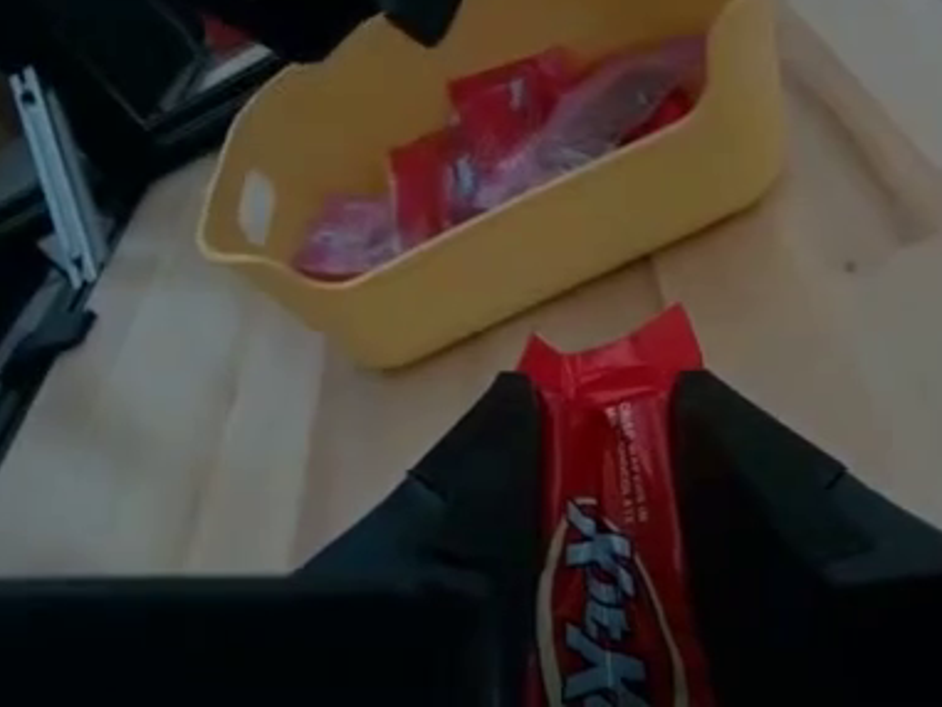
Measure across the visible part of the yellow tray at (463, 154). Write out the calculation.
True size ~ 17.9 cm
Opposite edges: (236, 268), (769, 2)
Apparent size = sqrt((769 - 236)**2 + (268 - 2)**2) = 596 px
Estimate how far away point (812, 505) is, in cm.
6.8
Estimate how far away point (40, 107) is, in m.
0.53
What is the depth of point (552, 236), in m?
0.26
